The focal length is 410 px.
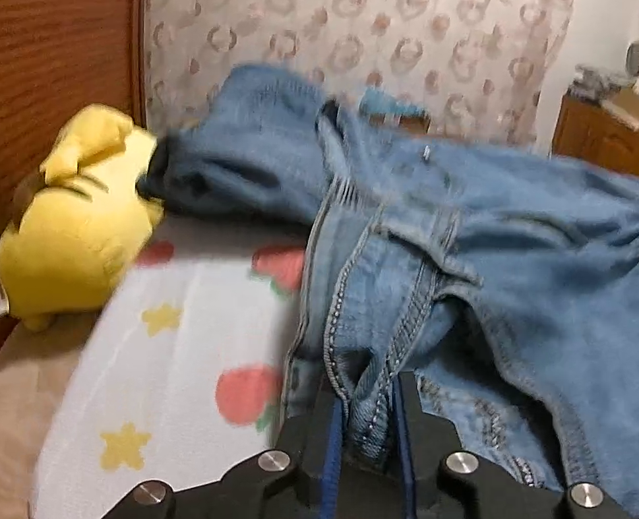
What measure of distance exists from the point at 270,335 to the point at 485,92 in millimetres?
2047

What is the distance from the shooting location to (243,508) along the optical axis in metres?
0.062

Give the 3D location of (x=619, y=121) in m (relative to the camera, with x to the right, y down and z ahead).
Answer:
(1.336, -0.667, 1.408)

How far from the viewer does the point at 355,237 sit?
0.612 feet

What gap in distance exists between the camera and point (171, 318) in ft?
0.668

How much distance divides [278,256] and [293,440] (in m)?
0.172

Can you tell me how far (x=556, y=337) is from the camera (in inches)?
6.70

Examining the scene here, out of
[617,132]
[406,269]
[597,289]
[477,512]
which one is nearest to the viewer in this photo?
[477,512]

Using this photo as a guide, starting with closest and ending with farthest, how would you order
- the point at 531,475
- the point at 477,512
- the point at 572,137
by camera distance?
the point at 477,512
the point at 531,475
the point at 572,137

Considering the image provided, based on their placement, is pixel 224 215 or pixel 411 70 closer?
pixel 224 215

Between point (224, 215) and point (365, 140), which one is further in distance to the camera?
point (365, 140)

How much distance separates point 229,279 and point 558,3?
224.1cm

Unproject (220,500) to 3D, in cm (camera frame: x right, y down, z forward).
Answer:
(-2.0, 4.4, 6.4)

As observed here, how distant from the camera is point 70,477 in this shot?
12.2 cm

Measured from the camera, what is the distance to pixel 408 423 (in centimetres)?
9.0

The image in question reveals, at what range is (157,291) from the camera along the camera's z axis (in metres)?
0.220

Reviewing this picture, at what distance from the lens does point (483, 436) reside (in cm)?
13.7

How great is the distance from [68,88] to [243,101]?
59.0cm

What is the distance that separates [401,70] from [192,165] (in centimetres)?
187.3

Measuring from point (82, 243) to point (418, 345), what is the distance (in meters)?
0.396

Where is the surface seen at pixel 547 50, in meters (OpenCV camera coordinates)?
(1.136, -1.115, 1.667)

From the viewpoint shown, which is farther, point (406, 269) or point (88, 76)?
point (88, 76)

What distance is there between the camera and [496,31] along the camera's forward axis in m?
1.658
